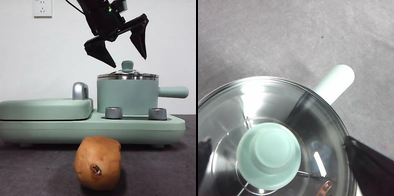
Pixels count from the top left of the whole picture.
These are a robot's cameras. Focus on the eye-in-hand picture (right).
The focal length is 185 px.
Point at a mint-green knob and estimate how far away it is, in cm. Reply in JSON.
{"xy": [268, 155], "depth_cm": 11.9}
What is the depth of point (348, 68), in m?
0.240
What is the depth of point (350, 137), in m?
0.116
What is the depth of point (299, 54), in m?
0.390
